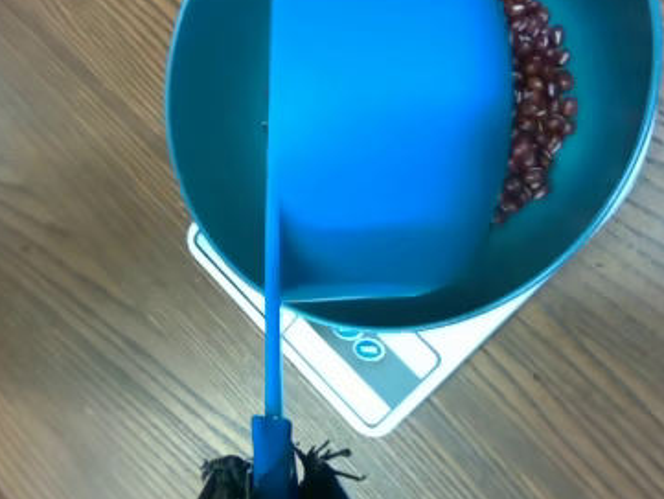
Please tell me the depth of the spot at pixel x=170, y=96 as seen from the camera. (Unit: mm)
231 millimeters
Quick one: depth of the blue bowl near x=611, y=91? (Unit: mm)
208 millimeters
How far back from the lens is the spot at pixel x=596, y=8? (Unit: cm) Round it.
21 centimeters
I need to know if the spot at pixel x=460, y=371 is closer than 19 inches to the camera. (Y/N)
Y
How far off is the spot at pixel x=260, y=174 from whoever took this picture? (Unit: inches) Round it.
11 inches
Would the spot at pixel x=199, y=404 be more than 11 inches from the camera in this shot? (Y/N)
Y
